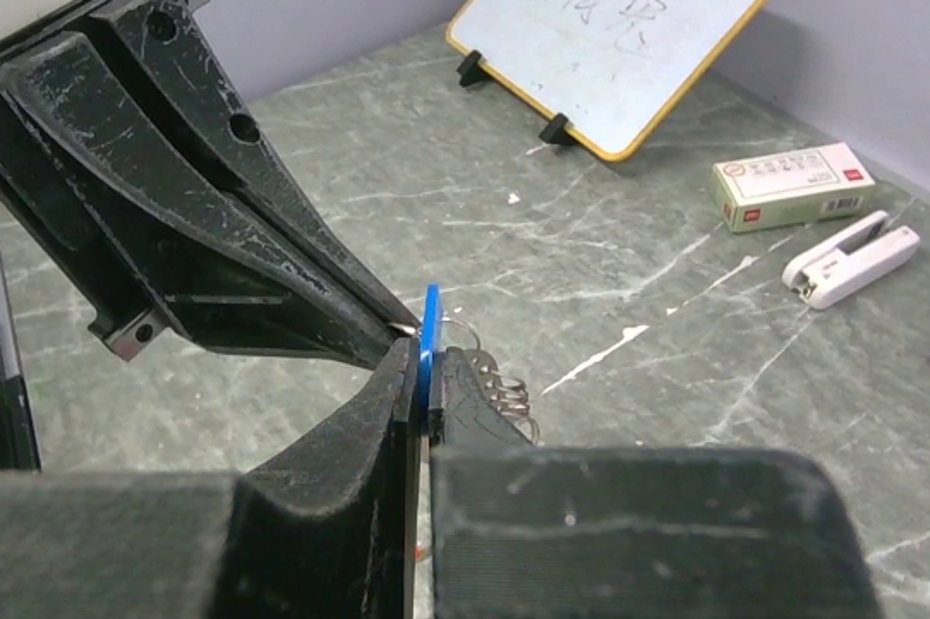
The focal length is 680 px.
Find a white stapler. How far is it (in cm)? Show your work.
Position in the image: (863, 252)
Edge pixels: (798, 291), (906, 227)
Size in pixels = √((906 - 798)² + (291 - 227)²) = 126 px
Physical size ≈ 9.8 cm
Depth = focal length × physical size / size in pixels = 680 × 9.8 / 126 = 52.9 cm
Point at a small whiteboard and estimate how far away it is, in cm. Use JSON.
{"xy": [608, 6], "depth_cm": 65.4}
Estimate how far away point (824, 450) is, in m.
0.432
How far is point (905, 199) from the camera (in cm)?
57.0
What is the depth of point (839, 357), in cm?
47.5
